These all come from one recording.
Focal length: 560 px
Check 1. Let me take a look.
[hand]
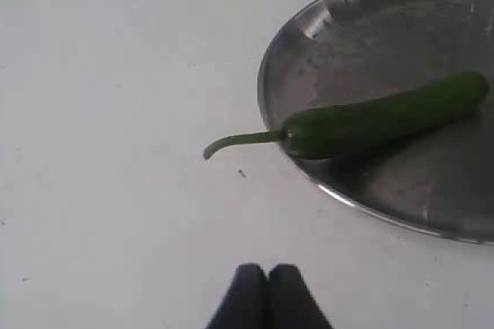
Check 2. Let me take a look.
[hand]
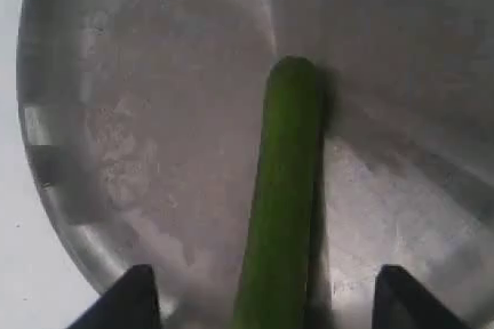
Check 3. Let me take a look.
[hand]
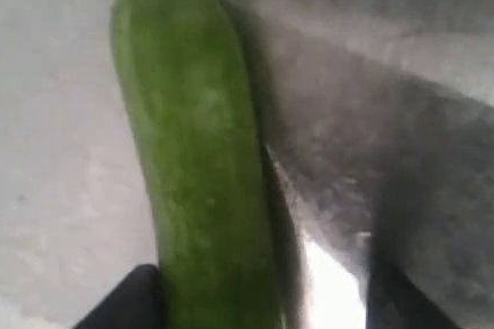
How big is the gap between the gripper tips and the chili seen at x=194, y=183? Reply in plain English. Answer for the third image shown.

That's about 3.5 centimeters.

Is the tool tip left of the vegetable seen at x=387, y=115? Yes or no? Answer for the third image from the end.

yes

